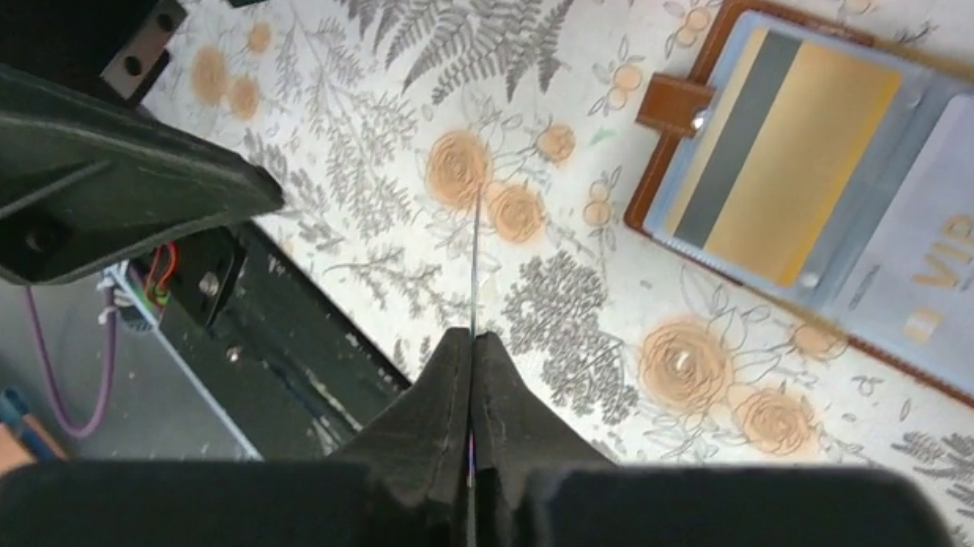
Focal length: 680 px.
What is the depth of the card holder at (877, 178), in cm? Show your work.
Physical size ≈ 9.9 cm
Edge pixels: (821, 319), (953, 64)
Apparent size = √((953 − 821)² + (319 − 64)²) = 287 px
Distance from the camera = focal length × physical size ÷ apparent size = 680 × 9.9 ÷ 287 = 23.5 cm
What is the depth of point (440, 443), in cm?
8.2
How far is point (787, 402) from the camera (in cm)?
27.3
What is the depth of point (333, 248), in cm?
40.4
